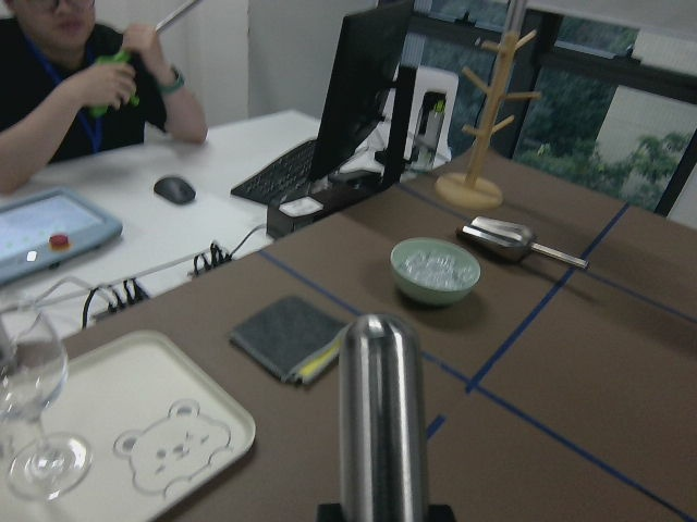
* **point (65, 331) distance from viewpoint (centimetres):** 74.3
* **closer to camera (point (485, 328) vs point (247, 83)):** point (485, 328)
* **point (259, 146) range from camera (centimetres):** 144.5
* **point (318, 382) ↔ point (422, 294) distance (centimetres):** 21.4
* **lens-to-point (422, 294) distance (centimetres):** 73.2
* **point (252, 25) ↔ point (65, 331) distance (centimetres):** 180.7
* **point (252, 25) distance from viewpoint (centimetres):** 216.2
